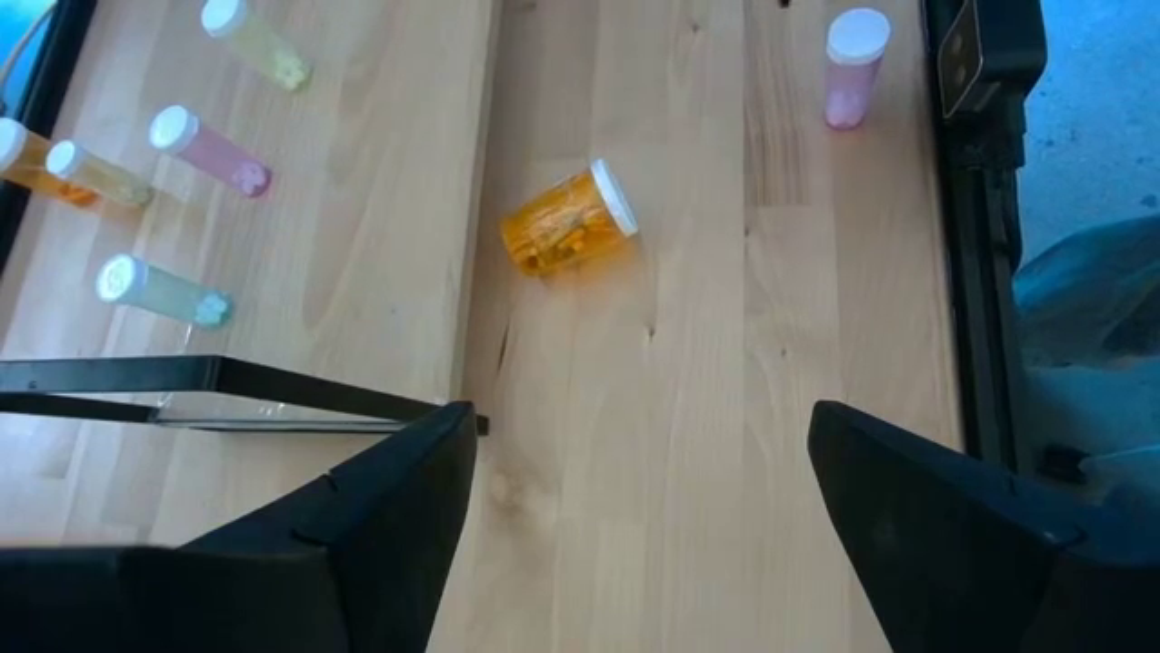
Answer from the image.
**Question:** Which object has less sideways clearance from the picture's right border, the pink bottle at pixel x=183, y=136 or the yellowish pill bottle at pixel x=573, y=224?
a. the yellowish pill bottle b. the pink bottle
**Answer:** a. the yellowish pill bottle

**Question:** Which horizontal direction in the image must a gripper holding the pink bottle at pixel x=183, y=136 go to deliver it to the yellowish pill bottle at pixel x=573, y=224, left or right?
a. left b. right
**Answer:** b. right

